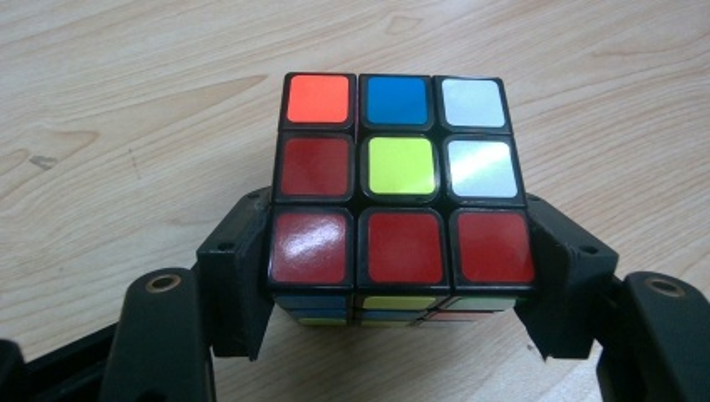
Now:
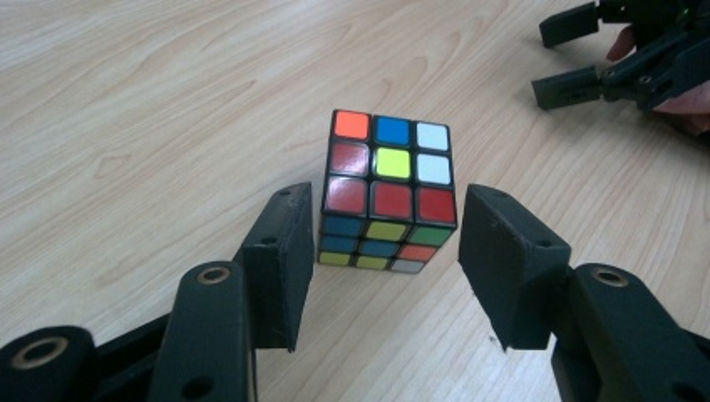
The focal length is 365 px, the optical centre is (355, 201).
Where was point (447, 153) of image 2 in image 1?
moved
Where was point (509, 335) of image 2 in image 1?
on the gripper
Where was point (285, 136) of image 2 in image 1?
[593, 40]
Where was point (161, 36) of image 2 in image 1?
out of view
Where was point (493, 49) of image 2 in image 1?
out of view
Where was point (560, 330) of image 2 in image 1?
on the gripper
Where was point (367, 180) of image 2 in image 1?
moved
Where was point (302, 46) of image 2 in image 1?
out of view
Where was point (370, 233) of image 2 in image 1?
moved
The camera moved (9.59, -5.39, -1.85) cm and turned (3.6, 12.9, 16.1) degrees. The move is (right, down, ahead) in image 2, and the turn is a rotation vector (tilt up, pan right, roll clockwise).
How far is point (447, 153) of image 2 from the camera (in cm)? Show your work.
Same point in image 1: it moved, so can't triangulate
Depth by eye ≈ 16.5 cm
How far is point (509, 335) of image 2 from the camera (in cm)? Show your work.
Same point in image 1: it moves with the camera, so can't triangulate
Depth by eye ≈ 8.0 cm
